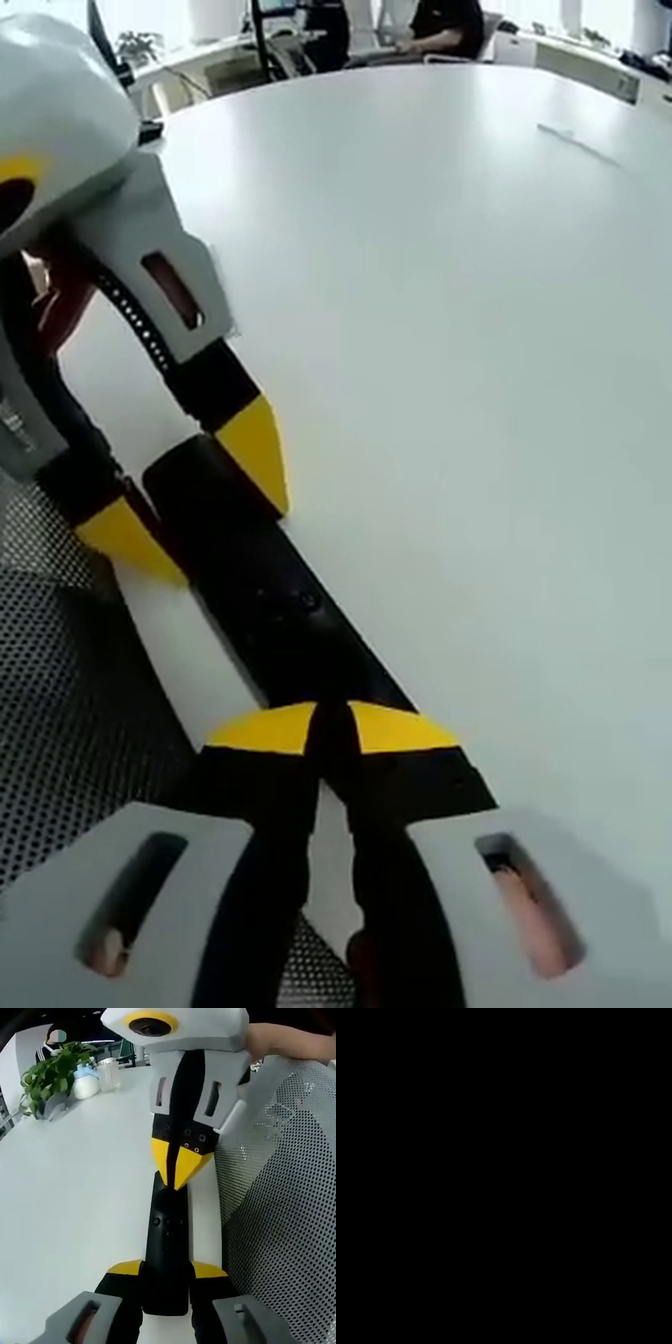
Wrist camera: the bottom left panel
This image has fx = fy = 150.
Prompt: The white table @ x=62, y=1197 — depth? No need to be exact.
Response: 17 cm

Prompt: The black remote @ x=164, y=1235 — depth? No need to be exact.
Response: 12 cm

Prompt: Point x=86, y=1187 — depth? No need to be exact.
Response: 18 cm

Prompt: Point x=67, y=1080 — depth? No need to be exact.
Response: 37 cm

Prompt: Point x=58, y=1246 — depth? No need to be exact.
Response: 12 cm

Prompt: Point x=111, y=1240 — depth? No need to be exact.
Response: 13 cm

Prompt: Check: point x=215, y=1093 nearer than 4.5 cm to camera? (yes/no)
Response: no

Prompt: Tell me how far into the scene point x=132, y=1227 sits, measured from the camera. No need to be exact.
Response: 15 cm

